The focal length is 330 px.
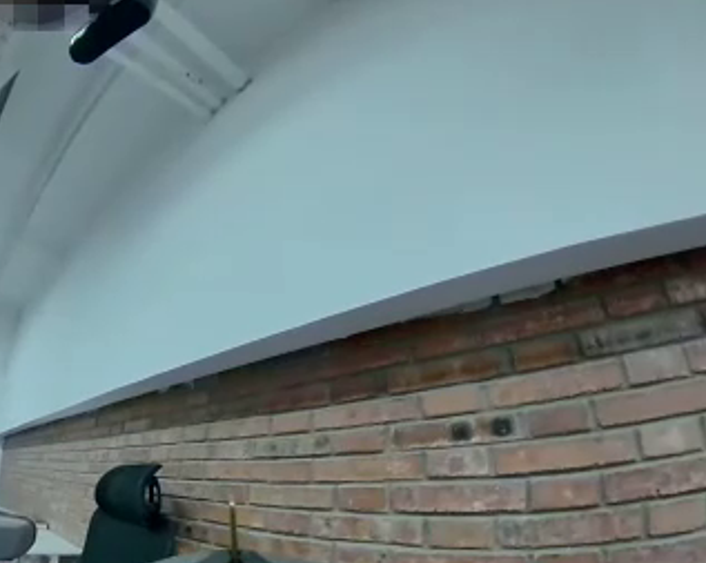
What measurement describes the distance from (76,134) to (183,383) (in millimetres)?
1962

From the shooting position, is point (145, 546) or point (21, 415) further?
point (21, 415)

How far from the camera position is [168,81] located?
140.4 centimetres

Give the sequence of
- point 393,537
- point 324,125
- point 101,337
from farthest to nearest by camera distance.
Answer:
point 101,337
point 324,125
point 393,537

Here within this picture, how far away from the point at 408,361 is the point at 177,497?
0.763 metres

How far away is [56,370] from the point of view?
1.370 m

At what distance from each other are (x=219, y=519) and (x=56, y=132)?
2.578 metres

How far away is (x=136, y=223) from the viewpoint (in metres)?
1.490

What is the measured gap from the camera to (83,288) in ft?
5.288

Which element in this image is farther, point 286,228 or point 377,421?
point 286,228

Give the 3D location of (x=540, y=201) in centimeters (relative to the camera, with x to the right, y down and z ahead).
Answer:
(30.7, -14.0, 57.5)

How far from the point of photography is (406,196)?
2.324ft

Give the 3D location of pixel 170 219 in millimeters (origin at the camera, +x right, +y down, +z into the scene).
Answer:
(-711, -288, 1267)

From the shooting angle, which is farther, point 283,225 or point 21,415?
point 21,415

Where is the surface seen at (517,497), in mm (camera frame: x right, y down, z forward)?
(291, 323, 479)

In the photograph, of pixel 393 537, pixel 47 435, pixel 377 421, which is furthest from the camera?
pixel 47 435

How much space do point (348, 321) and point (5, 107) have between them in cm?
263.2

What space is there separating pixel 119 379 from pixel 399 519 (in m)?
1.014

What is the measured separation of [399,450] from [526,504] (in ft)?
0.791

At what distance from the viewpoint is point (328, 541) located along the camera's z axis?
542 mm

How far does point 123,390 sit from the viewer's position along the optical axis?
95.0 cm

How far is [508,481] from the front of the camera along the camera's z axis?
49.8 centimetres

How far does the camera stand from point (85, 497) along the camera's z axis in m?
0.946
